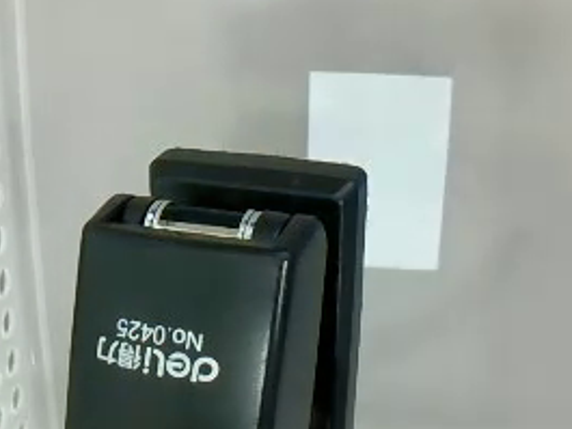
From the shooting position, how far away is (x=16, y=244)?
20.8 cm

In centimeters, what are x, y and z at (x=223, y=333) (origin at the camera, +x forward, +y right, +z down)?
(8.5, -0.7, 1.3)

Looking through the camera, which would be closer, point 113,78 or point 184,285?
point 184,285

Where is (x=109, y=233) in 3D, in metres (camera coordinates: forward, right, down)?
(0.087, -0.020, 0.002)

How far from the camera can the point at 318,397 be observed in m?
0.120

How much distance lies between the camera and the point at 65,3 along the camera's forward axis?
0.191m

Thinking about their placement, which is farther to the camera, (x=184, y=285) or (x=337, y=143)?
(x=337, y=143)

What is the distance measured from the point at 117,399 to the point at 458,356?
0.463 ft

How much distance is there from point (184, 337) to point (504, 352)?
0.145 meters

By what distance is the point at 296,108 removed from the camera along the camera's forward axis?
0.639ft

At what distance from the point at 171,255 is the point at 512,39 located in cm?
13.1

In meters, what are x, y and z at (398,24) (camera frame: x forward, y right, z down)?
(0.187, 0.028, -0.046)

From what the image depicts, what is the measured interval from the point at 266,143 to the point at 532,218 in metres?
0.072

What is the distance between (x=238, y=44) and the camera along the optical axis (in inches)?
7.53

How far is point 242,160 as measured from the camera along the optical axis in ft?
0.360

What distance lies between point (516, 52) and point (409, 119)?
1.27 inches

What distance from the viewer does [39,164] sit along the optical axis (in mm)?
203

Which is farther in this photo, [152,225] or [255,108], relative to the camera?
[255,108]

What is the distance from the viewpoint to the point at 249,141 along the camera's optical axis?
19.8 centimetres

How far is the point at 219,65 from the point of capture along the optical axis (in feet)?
0.633

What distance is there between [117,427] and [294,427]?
2.2cm
